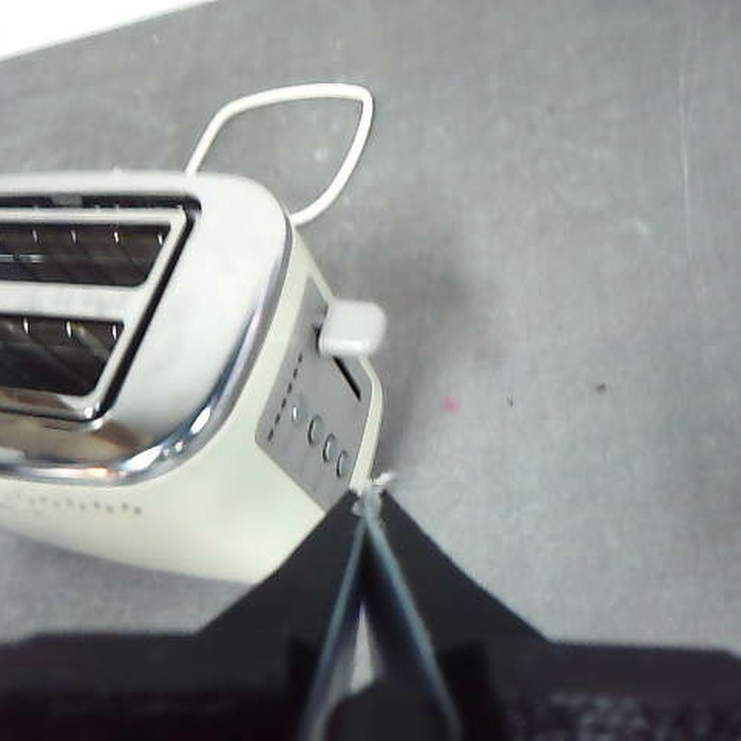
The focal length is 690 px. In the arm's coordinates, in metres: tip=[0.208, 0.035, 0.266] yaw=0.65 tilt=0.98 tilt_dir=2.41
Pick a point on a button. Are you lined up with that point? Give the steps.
Button: at (315, 431)
Spot straight below the gripper: (515, 704)
Error right in the image ~ -0.070 m
Error up in the image ~ 0.102 m
Image right, in the arm's axes = (cos(yaw), sin(yaw)) = (cos(0.65), sin(0.65)) = (0.796, 0.605)
Image up, in the arm's axes = (-sin(yaw), cos(yaw)) = (-0.605, 0.796)
Move = error right * image right + error up * image up = -0.070 * (0.796, 0.605) + 0.102 * (-0.605, 0.796) = (-0.117, 0.039) m
Goal = tip + move = (0.208, 0.035) + (-0.117, 0.039) = (0.091, 0.074) m
Length of the move = sqrt((-0.117)**2 + 0.039**2) = 0.123 m
Lined up (within 0.02 m)? 0.123 >= 0.02, so no
